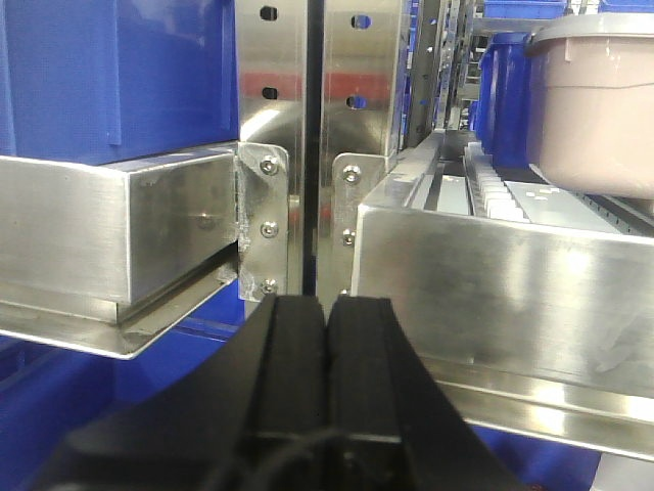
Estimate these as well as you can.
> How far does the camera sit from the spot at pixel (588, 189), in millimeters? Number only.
471
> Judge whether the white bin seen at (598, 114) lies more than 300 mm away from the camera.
yes
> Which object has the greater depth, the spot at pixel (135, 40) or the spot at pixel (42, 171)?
spot at pixel (135, 40)
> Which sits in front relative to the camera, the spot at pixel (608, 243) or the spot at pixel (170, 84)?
spot at pixel (608, 243)
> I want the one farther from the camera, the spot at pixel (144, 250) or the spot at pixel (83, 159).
spot at pixel (83, 159)
